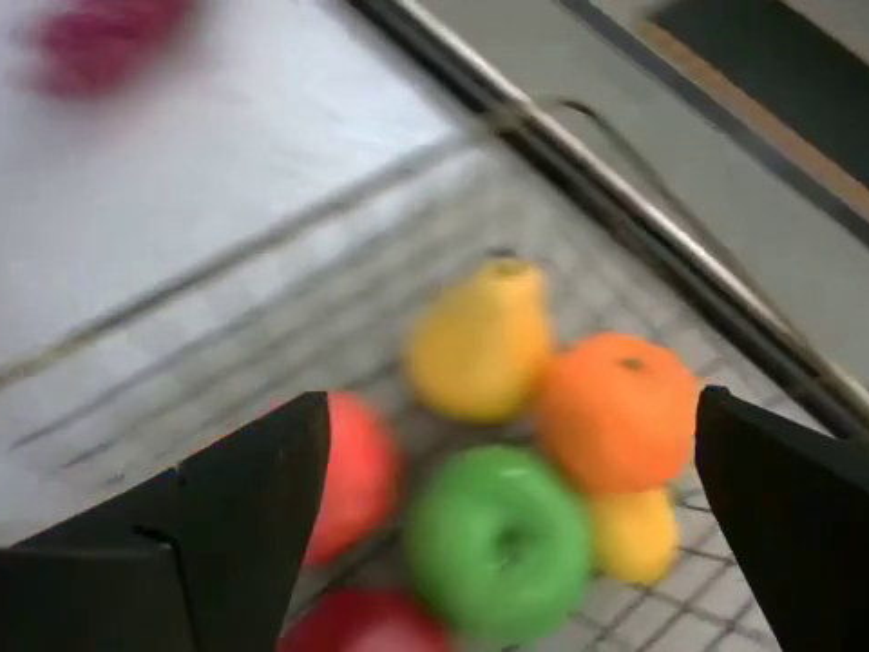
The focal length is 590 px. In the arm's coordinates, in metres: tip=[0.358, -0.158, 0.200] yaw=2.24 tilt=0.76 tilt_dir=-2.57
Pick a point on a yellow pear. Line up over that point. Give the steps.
Yellow pear: pixel (482, 339)
Where the gripper would land: (463, 504)
Gap right in the image ≈ 0.008 m
Gap up in the image ≈ 0.069 m
Image right, in the arm's axes = (cos(yaw), sin(yaw)) = (cos(2.24), sin(2.24)) = (-0.620, 0.784)
Image up, in the arm's axes = (-sin(yaw), cos(yaw)) = (-0.784, -0.620)
Move = gap right · image right + gap up · image up = 0.008 · (-0.620, 0.784) + 0.069 · (-0.784, -0.620) = (-0.059, -0.037) m
Goal = tip + move = (0.358, -0.158) + (-0.059, -0.037) = (0.299, -0.195) m
Length of the move = √((-0.059)² + (-0.037)²) = 0.070 m
Lined up before the move (within 0.02 m)? 0.070 ≥ 0.02, so no
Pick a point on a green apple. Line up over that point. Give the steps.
Green apple: pixel (495, 531)
Where the gripper would land: (463, 504)
Gap right in the image ≈ 0.013 m
Gap up in the image ≈ -0.010 m
Image right, in the arm's axes = (cos(yaw), sin(yaw)) = (cos(2.24), sin(2.24)) = (-0.620, 0.784)
Image up, in the arm's axes = (-sin(yaw), cos(yaw)) = (-0.784, -0.620)
Move = gap right · image right + gap up · image up = 0.013 · (-0.620, 0.784) + (-0.010) · (-0.784, -0.620) = (0.000, 0.016) m
Goal = tip + move = (0.358, -0.158) + (0.000, 0.016) = (0.358, -0.142) m
Length of the move = √(0.000² + 0.016²) = 0.016 m
Lined up before the move (within 0.02 m)? 0.016 < 0.02, so yes
